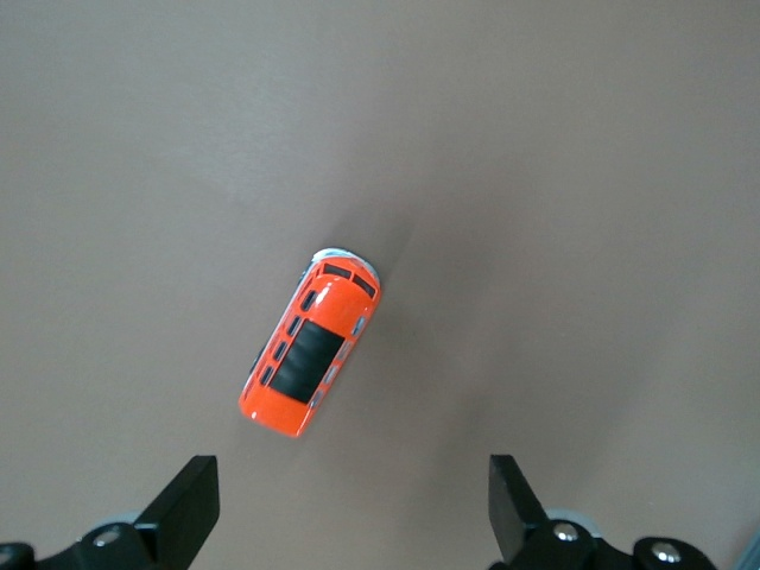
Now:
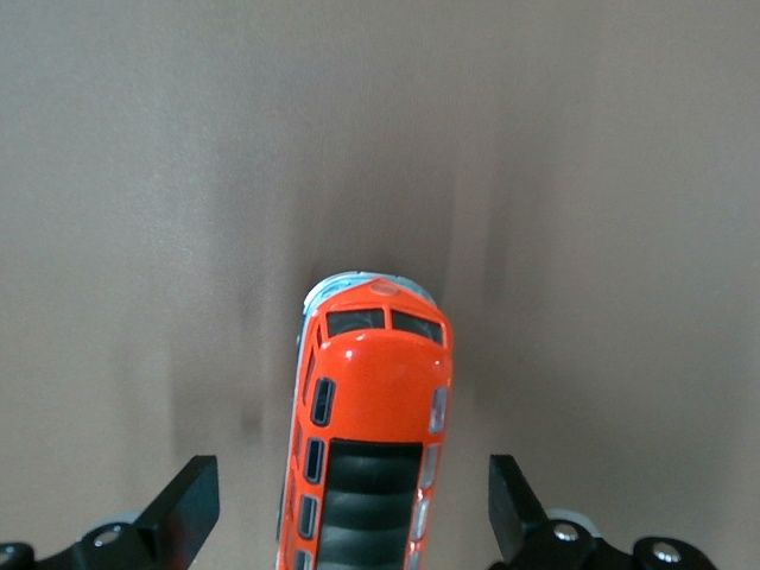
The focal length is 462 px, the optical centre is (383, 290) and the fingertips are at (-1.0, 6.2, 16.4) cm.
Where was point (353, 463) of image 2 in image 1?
[311, 333]
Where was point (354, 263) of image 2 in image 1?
[346, 246]
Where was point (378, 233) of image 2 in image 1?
[364, 236]
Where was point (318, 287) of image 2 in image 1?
[324, 251]
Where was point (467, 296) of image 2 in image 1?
[399, 286]
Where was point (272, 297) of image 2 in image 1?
[297, 246]
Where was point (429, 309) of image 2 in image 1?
[373, 281]
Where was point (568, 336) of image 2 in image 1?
[444, 329]
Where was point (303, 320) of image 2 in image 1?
[311, 263]
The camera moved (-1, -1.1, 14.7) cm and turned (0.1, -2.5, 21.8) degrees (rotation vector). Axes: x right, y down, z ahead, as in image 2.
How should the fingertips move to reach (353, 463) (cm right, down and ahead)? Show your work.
Same point in image 1: (311, 333)
Lens distortion: small
With the camera's turn undone = (311, 333) rotated by (-0.1, 2.5, -21.8) degrees = (352, 353)
Parallax in y = 353 - 463 = -110 px
Pixels from centre = 353 - 290 = 63 px
Depth = (focal length * move down - pixels from centre * move ahead) / parallax = (462 * (-1.1) - 63 * 14.7) / (-110) = (-508.2 - 926.1) / (-110) = -1434.3 / (-110) = 13.0 cm
Right of the camera = (x - centre x) * depth / focal length = (353 - 383) * 13.0 / 462 = -0.8 cm
Down from the camera = (y - centre y) * depth / focal length = (463 - 290) * 13.0 / 462 = 4.9 cm
From the fingertips = (right, down, depth) - fingertips = (-0.8, 4.9, 13.0) - (-1.0, 6.2, 16.4) = (0.2, -1.3, -3.4) cm
Would closing now pinch that exact spot? maybe
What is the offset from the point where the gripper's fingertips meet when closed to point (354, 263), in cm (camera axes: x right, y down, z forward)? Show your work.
Same point in image 1: (346, 246)
Lens distortion: small
With the camera's turn undone = (346, 246) rotated by (-0.1, 2.5, -21.8) degrees = (352, 260)
Parallax in y = 260 - 263 = -3 px, too small to triangulate
Depth ≈ 17.5 cm
Right of the camera = (x - centre x) * depth / focal length = (354 - 383) * 17.5 / 462 = -1.1 cm
Down from the camera = (y - centre y) * depth / focal length = (263 - 290) * 17.5 / 462 = -1.0 cm
From the fingertips = (right, down, depth) - fingertips = (-1.1, -1.0, 17.5) - (-1.0, 6.2, 16.4) = (-0.1, -7.2, 1.1) cm
Would closing now pinch that exact spot? no
